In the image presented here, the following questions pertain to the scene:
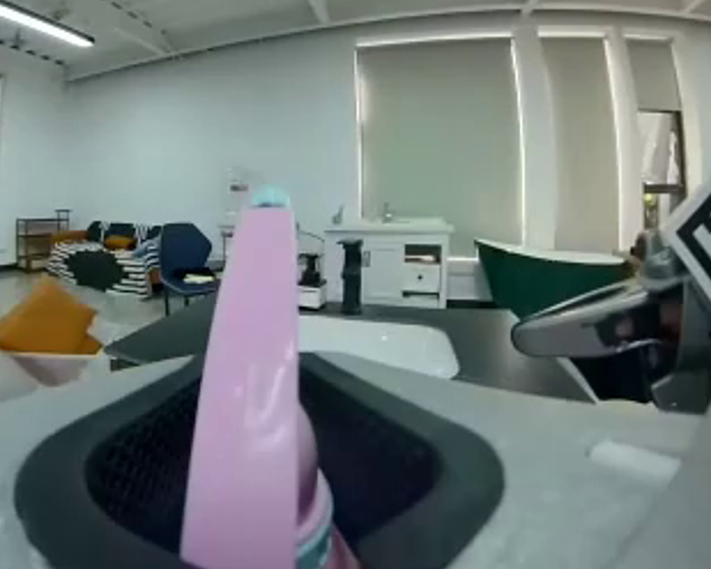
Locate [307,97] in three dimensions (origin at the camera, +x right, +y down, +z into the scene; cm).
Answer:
(-42.3, -188.0, 317.3)

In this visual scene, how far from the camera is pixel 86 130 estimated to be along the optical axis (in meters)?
3.473

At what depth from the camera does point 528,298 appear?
9.233 ft

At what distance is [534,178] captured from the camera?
125.48 inches

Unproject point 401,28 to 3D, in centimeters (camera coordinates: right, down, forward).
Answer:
(60.7, -247.8, 293.9)

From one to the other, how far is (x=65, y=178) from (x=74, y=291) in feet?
6.937

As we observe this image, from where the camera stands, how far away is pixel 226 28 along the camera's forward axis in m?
2.872

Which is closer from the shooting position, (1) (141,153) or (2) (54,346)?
(2) (54,346)

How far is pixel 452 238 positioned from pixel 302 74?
224.0cm

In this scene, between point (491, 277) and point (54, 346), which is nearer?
point (54, 346)

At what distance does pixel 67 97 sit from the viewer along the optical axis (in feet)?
10.937

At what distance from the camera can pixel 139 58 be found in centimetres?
303.6

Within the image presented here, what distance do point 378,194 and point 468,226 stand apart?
917 millimetres

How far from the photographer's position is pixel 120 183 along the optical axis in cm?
357.7

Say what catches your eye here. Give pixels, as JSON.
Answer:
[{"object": "pink spray bottle", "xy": [251, 321]}]

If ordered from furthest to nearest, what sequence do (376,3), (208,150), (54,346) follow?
(208,150)
(376,3)
(54,346)

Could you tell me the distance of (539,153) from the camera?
10.275 feet

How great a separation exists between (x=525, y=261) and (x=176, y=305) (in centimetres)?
301.0
